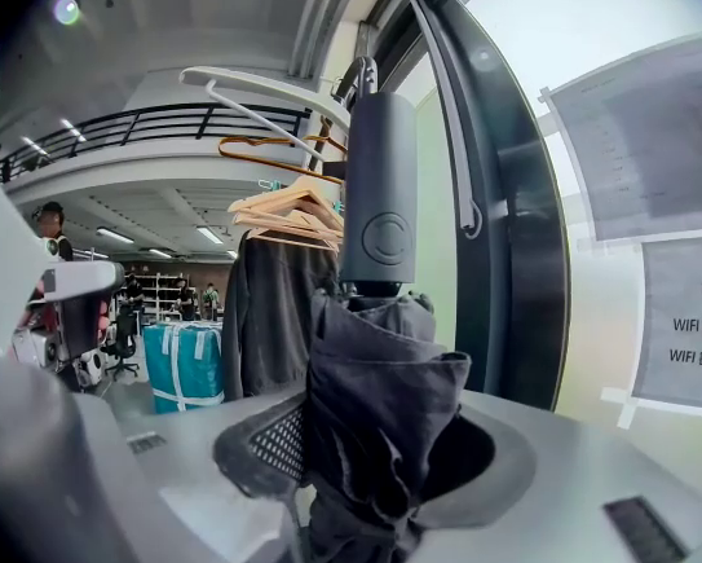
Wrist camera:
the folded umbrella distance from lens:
6.8 centimeters
